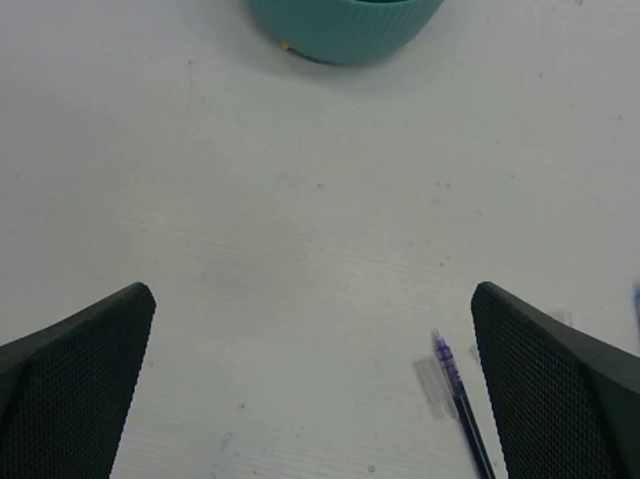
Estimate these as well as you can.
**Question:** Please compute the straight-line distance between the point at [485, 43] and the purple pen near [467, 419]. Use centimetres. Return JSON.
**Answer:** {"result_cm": 28.4}

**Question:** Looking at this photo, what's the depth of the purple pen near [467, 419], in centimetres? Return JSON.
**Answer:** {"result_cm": 35.5}

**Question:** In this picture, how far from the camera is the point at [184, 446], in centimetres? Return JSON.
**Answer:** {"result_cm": 33.0}

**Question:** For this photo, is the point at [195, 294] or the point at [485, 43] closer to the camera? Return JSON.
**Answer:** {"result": "point at [195, 294]"}

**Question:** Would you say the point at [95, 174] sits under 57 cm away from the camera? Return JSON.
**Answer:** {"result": true}

